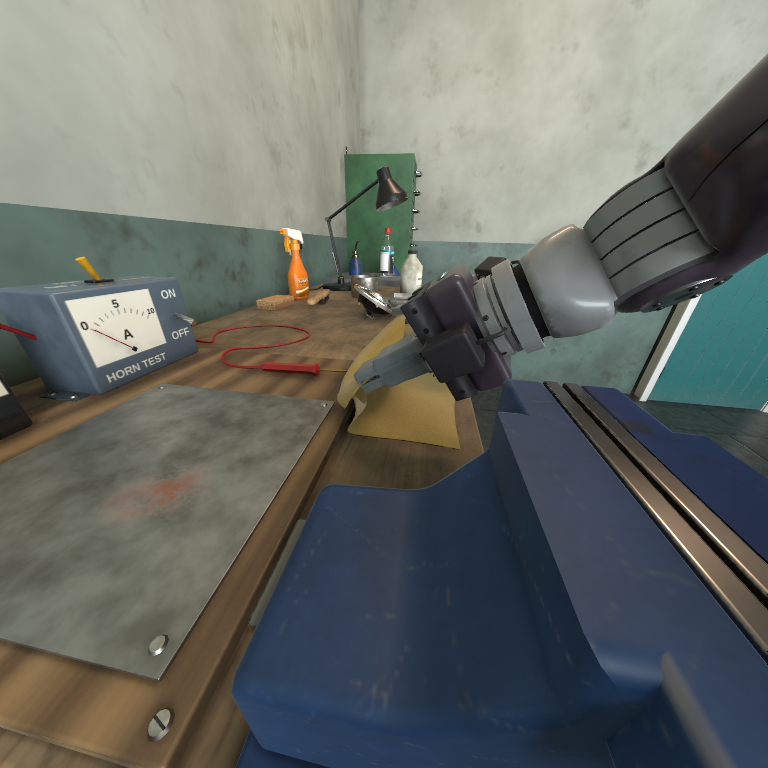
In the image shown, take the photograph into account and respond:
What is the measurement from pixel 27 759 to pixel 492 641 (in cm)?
19.0

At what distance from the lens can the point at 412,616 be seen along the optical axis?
8.9 cm

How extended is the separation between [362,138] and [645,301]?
234.3 centimetres

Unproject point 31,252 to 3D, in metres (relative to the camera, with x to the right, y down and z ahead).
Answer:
(-0.490, -0.183, 0.383)

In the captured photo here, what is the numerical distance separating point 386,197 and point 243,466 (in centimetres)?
112.4

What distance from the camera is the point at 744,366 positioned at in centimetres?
199.5

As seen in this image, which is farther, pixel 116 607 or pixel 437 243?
pixel 437 243

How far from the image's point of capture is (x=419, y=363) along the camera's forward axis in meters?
0.243

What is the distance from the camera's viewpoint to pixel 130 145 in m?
0.492

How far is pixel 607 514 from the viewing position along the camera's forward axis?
0.068 m

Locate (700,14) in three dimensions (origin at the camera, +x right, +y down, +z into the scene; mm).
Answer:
(1620, -1891, 1409)

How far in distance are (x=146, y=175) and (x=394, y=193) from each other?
2.542ft

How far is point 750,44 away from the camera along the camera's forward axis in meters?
1.426

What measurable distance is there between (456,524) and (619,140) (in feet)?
8.461

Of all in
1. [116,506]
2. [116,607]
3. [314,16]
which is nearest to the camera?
[116,607]

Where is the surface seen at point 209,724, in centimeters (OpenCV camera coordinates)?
(-7.4, 14.4, 11.7)

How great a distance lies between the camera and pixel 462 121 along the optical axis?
5.675ft

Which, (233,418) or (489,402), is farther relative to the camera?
(489,402)

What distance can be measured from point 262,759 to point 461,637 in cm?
9.8

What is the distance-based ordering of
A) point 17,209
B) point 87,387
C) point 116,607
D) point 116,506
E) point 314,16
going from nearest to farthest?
1. point 116,607
2. point 116,506
3. point 87,387
4. point 17,209
5. point 314,16

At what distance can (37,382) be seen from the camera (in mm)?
385

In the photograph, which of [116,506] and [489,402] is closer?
[116,506]

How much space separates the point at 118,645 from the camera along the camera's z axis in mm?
127
